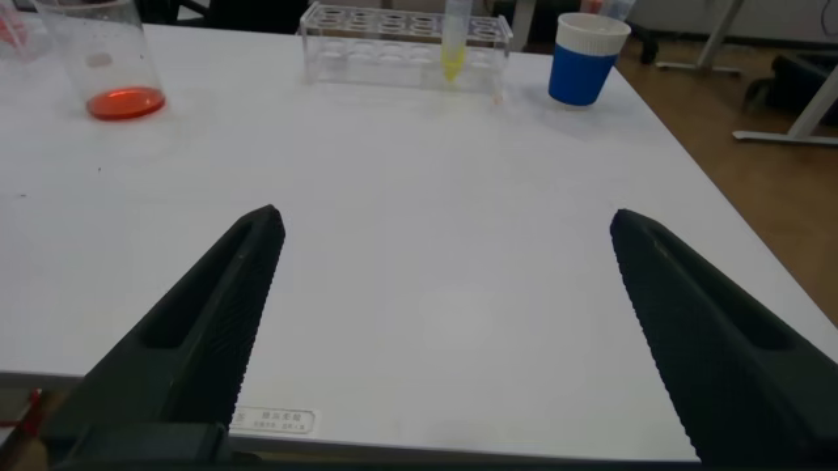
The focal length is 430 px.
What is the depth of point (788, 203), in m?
1.680
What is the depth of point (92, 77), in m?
0.387
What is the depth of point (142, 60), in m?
0.405
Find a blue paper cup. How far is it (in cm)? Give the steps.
Location: (592, 34)
Opposite edges: (554, 56), (613, 64)
Apparent size = √((613 − 554)² + (64 − 56)²) = 60 px
Physical size ≈ 6.3 cm
Distance from the camera = focal length × physical size / apparent size = 430 × 6.3 / 60 = 45.1 cm
